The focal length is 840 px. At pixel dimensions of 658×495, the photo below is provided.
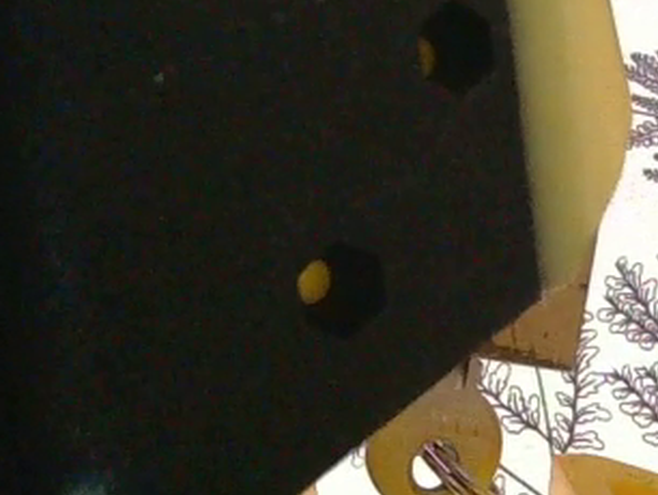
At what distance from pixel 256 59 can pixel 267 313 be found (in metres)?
0.015

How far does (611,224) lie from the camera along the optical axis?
140 millimetres

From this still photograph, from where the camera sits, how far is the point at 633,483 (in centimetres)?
8.1

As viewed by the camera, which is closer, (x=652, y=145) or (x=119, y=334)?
(x=119, y=334)

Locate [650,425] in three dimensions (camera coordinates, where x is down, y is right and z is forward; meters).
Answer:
(0.029, 0.053, 0.137)

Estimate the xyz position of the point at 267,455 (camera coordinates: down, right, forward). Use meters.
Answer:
(0.012, -0.003, 0.051)

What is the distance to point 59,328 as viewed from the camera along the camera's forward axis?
4.5 centimetres

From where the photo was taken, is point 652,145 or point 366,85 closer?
point 366,85

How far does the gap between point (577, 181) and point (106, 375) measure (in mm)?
36

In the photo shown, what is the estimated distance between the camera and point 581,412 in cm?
13.9

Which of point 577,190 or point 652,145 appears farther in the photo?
point 652,145

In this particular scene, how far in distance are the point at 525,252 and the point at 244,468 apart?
24mm

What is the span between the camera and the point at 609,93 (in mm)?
64

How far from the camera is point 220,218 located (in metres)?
0.048

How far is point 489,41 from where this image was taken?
0.184 ft

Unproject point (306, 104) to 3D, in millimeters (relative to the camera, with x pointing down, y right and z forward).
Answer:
(-9, -1, 50)

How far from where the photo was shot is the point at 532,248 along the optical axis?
0.059m

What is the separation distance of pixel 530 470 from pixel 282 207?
0.104 m

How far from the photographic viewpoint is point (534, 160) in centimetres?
5.9
